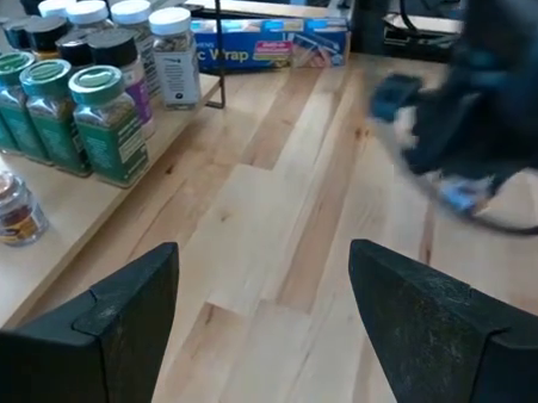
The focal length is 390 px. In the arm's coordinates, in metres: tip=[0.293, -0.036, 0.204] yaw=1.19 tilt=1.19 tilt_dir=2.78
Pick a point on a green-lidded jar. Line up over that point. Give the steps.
Green-lidded jar: pixel (106, 118)
Spot straight below the gripper: below the picture
Error right in the picture ≈ -0.112 m
Error up in the picture ≈ 0.213 m
Picture right, in the arm's axes = (cos(yaw), sin(yaw)) = (cos(1.19), sin(1.19)) = (0.372, 0.928)
Picture up, in the arm's axes = (-sin(yaw), cos(yaw)) = (-0.928, 0.372)
Move = error right × picture right + error up × picture up = -0.112 × (0.372, 0.928) + 0.213 × (-0.928, 0.372) = (-0.239, -0.025) m
New position = tip + move = (0.293, -0.036) + (-0.239, -0.025) = (0.054, -0.061) m
Length of the move = √((-0.239)² + (-0.025)²) = 0.240 m
Lined up already (within 0.02 m)? 0.240 ≥ 0.02, so no
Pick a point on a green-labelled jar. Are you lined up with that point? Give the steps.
Green-labelled jar: pixel (5, 68)
Spot straight below the gripper: below the picture
Error right in the picture ≈ -0.208 m
Error up in the picture ≈ 0.258 m
Picture right, in the arm's axes = (cos(yaw), sin(yaw)) = (cos(1.19), sin(1.19)) = (0.372, 0.928)
Picture up, in the arm's axes = (-sin(yaw), cos(yaw)) = (-0.928, 0.372)
Move = error right × picture right + error up × picture up = -0.208 × (0.372, 0.928) + 0.258 × (-0.928, 0.372) = (-0.317, -0.097) m
New position = tip + move = (0.293, -0.036) + (-0.317, -0.097) = (-0.024, -0.133) m
Length of the move = √((-0.317)² + (-0.097)²) = 0.332 m
Lined up (within 0.02 m)? 0.332 ≥ 0.02, so no
